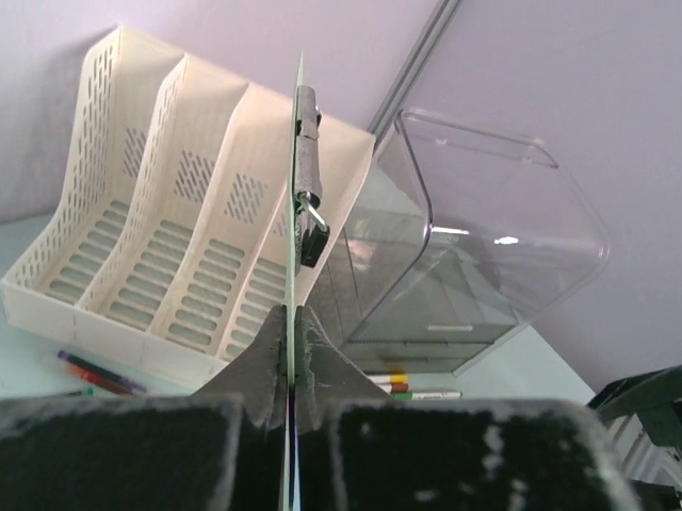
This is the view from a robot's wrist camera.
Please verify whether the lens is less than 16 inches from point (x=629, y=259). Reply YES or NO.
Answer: NO
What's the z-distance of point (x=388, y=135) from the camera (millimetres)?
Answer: About 518 millimetres
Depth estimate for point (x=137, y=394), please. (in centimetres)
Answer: About 51.9 centimetres
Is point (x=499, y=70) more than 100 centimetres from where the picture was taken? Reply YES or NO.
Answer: NO
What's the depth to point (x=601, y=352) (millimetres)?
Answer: About 891 millimetres
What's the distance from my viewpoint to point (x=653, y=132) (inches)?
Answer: About 28.9 inches
